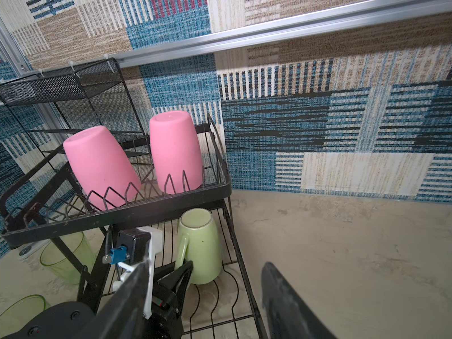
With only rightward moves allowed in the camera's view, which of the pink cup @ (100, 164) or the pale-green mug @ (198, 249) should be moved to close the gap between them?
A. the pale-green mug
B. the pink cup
B.

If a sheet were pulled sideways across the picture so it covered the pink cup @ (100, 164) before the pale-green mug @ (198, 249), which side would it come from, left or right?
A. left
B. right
A.

